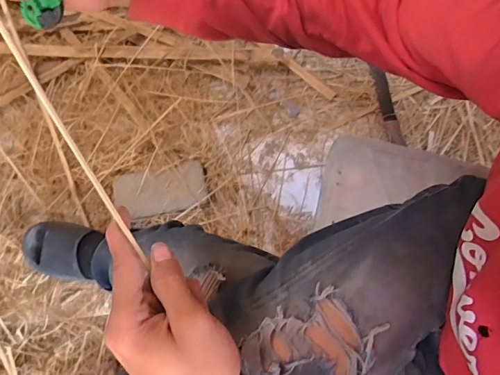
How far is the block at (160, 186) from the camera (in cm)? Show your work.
Edges: (113, 200), (205, 182)
Real size ≈ 21.0 cm
Apparent size = √((205 − 113)² + (200 − 182)²) = 94 px
Focal length ≈ 400 px
Distance = focal length × real size / apparent size = 400 × 21.0 / 94 = 89.4 cm
